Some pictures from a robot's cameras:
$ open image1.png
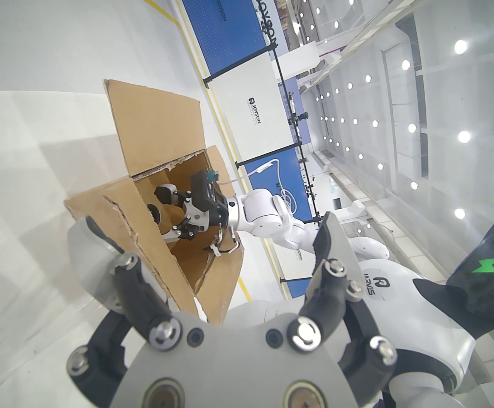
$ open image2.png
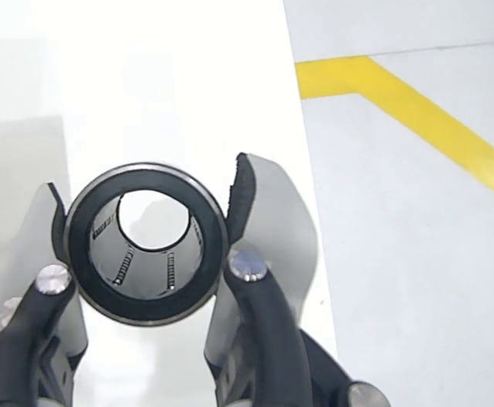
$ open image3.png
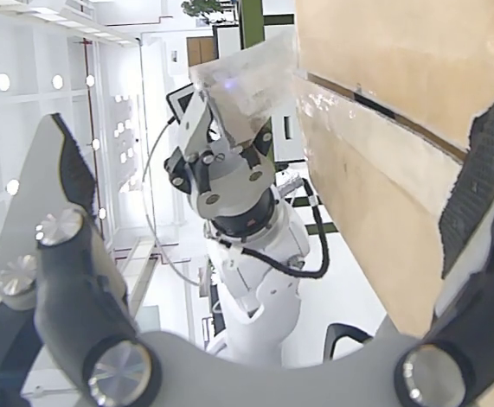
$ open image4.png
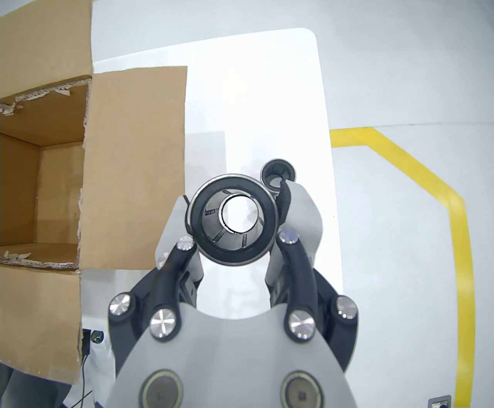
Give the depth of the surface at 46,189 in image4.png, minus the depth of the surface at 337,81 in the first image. -6.0 m.
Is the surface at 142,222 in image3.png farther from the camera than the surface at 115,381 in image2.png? Yes.
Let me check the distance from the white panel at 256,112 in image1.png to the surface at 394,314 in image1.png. 3.0 m.
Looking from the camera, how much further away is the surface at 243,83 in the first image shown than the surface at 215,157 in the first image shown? 2.1 m.
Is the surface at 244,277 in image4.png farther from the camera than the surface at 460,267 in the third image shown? Yes.
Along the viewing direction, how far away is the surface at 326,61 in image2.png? 1.0 m.
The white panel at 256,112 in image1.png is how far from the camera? 2.8 m.
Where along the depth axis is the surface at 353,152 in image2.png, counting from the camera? 1.0 m.
